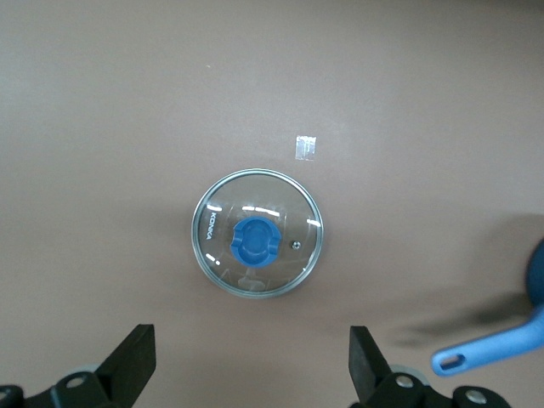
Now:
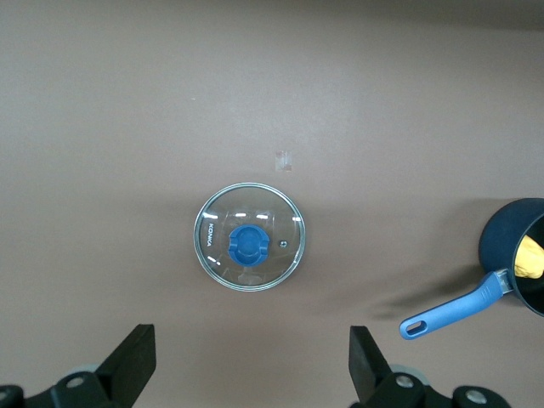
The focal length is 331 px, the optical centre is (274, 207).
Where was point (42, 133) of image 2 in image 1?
[30, 90]
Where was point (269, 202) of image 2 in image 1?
[284, 194]
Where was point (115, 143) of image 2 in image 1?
[113, 109]
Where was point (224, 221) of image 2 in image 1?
[230, 212]
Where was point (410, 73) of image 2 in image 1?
[462, 59]
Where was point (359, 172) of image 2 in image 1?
[392, 170]
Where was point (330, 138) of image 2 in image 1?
[362, 127]
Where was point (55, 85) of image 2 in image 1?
[52, 36]
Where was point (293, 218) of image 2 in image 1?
[310, 216]
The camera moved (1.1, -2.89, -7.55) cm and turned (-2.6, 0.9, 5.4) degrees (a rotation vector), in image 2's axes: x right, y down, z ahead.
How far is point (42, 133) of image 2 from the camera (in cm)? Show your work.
Same point in image 1: (30, 90)
Lens distortion: small
Corrected for the turn = (30, 90) rotated by (2.6, -0.9, -5.4) degrees = (7, 96)
Parallax in y = 96 - 133 = -37 px
Pixels from centre = 96 - 207 = -111 px
Depth = (focal length × move down - pixels from centre × move ahead) / parallax = (331 × (-2.89) - (-111) × (-7.55)) / (-37) = (-956.59 - 838.05) / (-37) = -1794.64 / (-37) = 48.5 cm
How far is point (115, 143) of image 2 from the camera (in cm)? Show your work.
Same point in image 1: (113, 109)
Lens distortion: small
Corrected for the turn = (113, 109) rotated by (2.6, -0.9, -5.4) degrees = (95, 108)
Parallax in y = 108 - 143 = -35 px
Pixels from centre = 108 - 207 = -99 px
Depth = (focal length × move down - pixels from centre × move ahead) / parallax = (331 × (-2.89) - (-99) × (-7.55)) / (-35) = (-956.59 - 747.45) / (-35) = -1704.04 / (-35) = 48.7 cm
